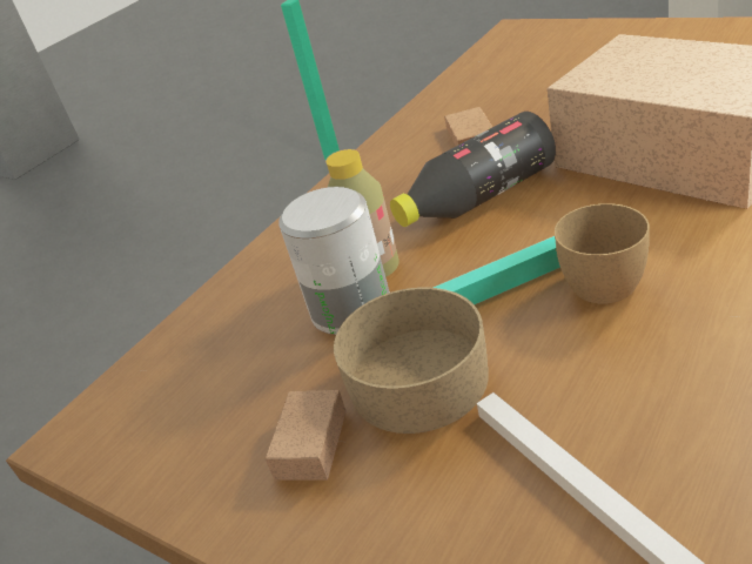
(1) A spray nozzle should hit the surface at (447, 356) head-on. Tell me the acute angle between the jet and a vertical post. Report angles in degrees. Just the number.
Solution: 0
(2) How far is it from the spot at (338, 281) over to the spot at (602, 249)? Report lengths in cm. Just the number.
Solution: 23
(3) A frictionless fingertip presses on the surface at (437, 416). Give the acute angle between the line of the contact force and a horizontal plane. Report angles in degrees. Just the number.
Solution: 4
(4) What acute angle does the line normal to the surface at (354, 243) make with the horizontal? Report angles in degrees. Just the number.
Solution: 0
